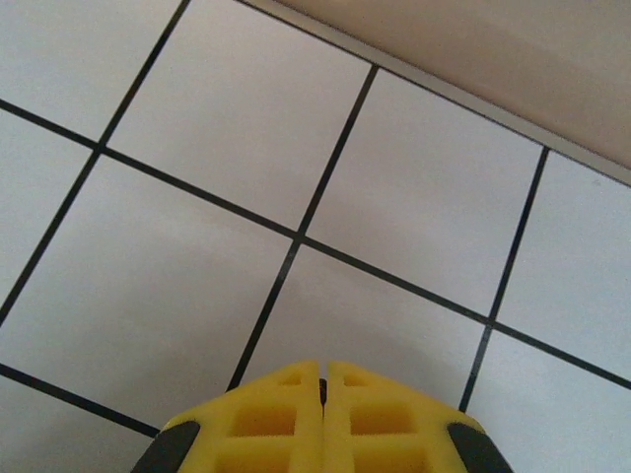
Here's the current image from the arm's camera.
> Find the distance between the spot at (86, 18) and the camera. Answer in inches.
It's roughly 7.3 in from the lens.
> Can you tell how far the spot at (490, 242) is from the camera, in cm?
Estimated at 19.1 cm.
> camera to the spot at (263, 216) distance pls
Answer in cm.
18.0 cm from the camera.
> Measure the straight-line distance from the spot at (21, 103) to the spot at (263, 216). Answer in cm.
About 12.1 cm apart.
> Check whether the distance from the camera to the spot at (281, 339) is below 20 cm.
yes
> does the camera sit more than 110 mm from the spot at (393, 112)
yes
